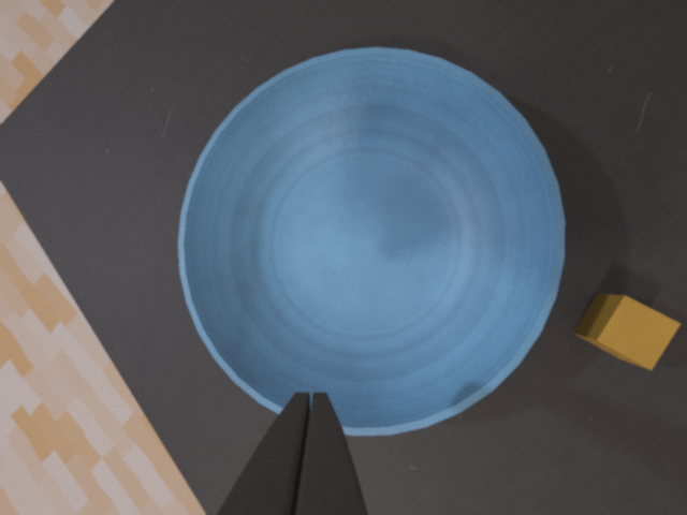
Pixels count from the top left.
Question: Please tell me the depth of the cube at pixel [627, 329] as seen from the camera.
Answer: It's about 13.3 cm away.

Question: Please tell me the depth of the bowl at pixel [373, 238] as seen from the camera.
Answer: It's about 17.3 cm away.

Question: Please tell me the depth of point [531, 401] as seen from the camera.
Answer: It's about 15.6 cm away.

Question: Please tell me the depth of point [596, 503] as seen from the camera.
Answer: It's about 14.8 cm away.

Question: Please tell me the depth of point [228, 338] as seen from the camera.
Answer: It's about 15.9 cm away.

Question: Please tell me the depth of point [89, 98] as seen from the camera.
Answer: It's about 22.4 cm away.

